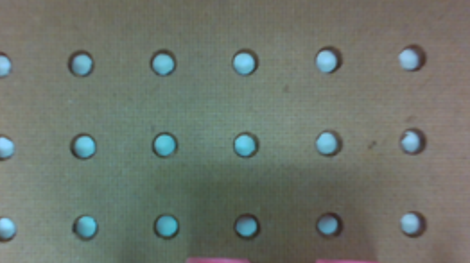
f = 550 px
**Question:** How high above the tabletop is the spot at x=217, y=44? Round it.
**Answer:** 0 cm

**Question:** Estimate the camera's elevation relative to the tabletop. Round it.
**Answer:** 17 cm

